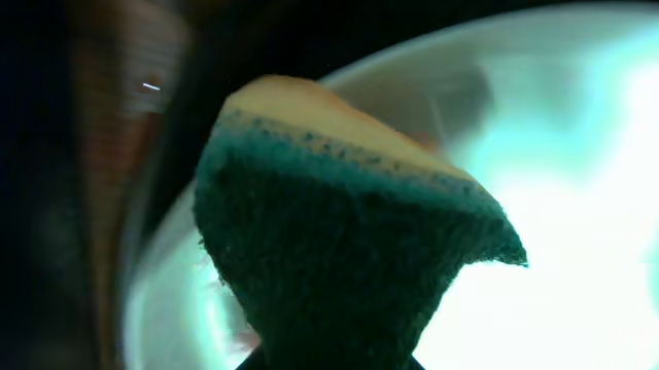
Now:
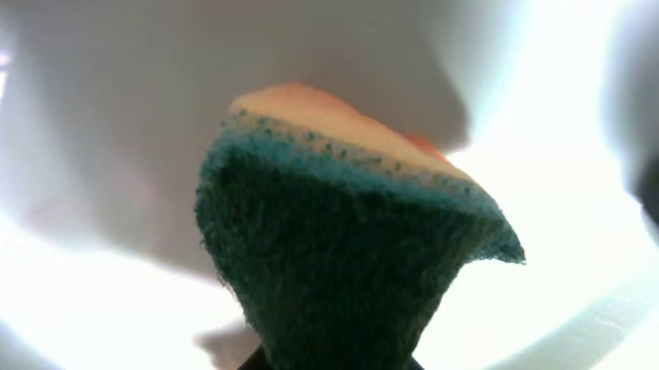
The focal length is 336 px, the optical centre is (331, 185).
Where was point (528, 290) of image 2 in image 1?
out of view
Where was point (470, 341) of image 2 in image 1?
out of view
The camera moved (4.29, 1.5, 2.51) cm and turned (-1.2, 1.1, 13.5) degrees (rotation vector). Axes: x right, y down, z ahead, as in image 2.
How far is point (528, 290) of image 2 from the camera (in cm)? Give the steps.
Same point in image 1: out of view, so can't triangulate
Depth ~ 10.7 cm
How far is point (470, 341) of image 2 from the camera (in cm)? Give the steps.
Same point in image 1: out of view, so can't triangulate
Depth ~ 11.5 cm
